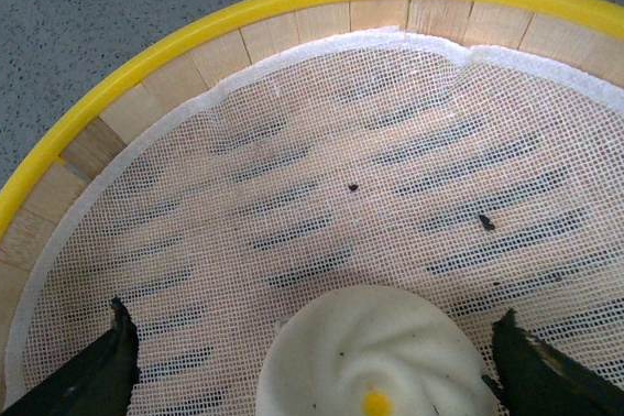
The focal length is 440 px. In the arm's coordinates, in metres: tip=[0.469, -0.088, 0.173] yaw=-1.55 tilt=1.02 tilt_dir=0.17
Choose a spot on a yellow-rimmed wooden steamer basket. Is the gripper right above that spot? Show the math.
Yellow-rimmed wooden steamer basket: at (576, 30)
Spot straight below the gripper: (309, 335)
Gap right in the image: about 0.073 m
Gap up in the image: about 0.074 m
Image right, in the arm's axes = (cos(yaw), sin(yaw)) = (cos(-1.55), sin(-1.55)) = (0.021, -1.000)
Image up, in the arm's axes = (-sin(yaw), cos(yaw)) = (1.000, 0.021)
Move = gap right * image right + gap up * image up = 0.073 * (0.021, -1.000) + 0.074 * (1.000, 0.021) = (0.076, -0.071) m
Target = tip + move = (0.469, -0.088) + (0.076, -0.071) = (0.545, -0.159) m
Length of the move = sqrt(0.076^2 + (-0.071)^2) = 0.104 m
Lined up (within 0.02 m)? 0.104 >= 0.02, so no
